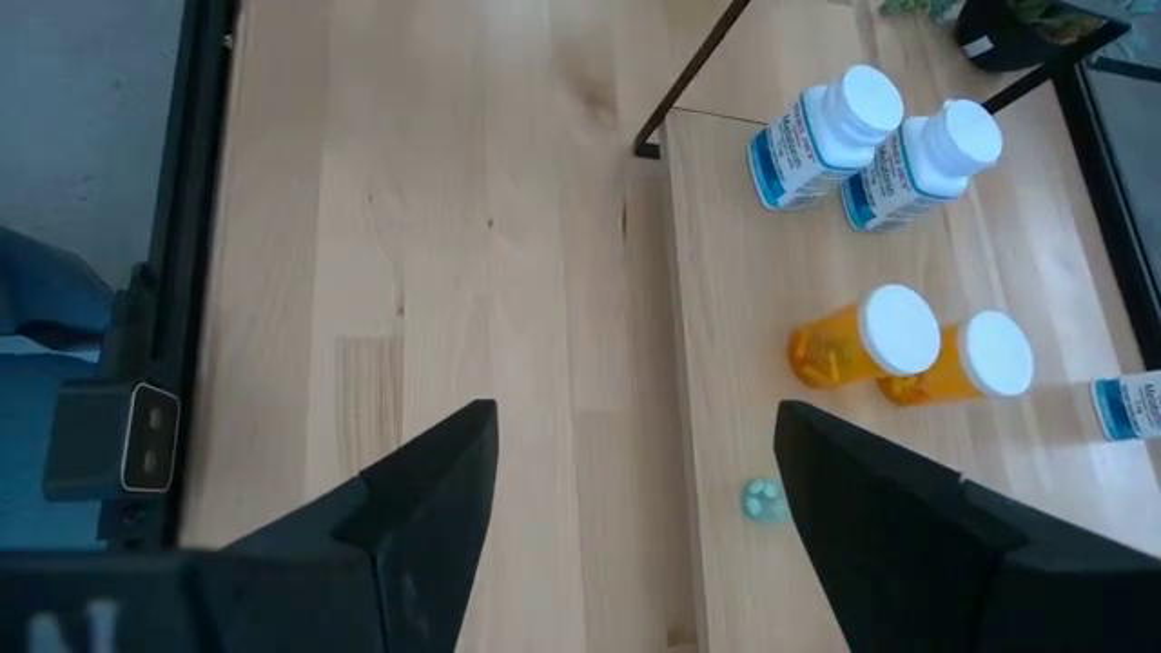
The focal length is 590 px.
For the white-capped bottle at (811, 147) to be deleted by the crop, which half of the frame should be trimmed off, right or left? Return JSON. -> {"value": "right"}
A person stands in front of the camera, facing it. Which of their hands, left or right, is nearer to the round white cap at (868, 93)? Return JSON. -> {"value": "left"}
